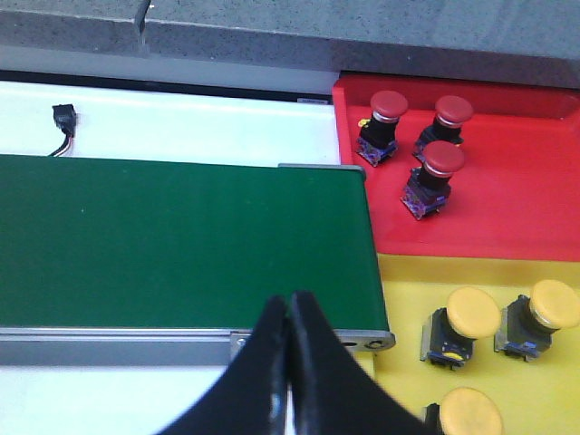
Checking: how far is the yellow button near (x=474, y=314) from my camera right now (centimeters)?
31.0
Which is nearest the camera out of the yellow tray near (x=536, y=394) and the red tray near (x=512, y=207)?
yellow tray
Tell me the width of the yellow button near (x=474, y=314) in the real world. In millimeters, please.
36
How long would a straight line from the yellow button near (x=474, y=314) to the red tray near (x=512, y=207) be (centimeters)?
20.9
